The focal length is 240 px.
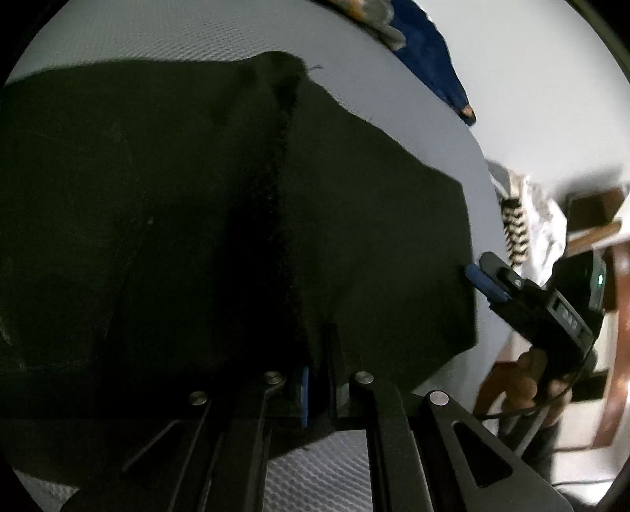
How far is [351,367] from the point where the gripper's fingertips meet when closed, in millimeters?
47

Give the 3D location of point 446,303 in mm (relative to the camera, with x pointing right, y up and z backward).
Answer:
(125, -36, -204)

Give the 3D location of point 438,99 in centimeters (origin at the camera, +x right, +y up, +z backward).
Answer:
(28.0, 37.8, -40.1)

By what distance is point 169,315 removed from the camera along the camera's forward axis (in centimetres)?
8.6

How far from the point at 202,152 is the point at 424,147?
0.938 feet

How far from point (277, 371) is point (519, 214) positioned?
1.051 meters

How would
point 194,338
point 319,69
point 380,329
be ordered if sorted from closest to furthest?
1. point 194,338
2. point 380,329
3. point 319,69

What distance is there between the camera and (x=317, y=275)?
0.129 meters

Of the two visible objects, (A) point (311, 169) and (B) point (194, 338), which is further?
(A) point (311, 169)

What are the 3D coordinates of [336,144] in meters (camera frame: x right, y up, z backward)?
(0.015, 0.084, -0.152)

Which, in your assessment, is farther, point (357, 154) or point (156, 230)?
point (357, 154)

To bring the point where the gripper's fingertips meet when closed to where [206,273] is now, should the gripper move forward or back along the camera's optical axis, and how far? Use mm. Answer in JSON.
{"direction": "back", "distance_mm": 33}

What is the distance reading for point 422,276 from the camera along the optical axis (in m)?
0.188

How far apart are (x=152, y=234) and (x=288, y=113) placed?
0.103 metres

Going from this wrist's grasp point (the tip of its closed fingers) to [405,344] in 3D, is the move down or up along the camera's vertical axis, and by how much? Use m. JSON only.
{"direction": "down", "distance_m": 0.024}

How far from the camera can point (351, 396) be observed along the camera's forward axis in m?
0.072

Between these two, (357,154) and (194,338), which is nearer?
(194,338)

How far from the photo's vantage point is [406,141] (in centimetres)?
24.3

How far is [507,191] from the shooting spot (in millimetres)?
731

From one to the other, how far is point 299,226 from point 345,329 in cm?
6.4

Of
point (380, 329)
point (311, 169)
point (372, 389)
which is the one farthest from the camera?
point (380, 329)

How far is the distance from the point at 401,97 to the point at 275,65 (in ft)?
0.774

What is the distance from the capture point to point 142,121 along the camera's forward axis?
82mm

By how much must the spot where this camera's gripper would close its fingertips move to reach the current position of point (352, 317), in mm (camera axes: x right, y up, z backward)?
(23, 4, -11)

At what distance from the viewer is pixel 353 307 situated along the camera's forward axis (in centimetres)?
14.3

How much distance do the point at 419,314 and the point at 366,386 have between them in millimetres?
126

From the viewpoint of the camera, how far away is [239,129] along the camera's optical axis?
109 millimetres
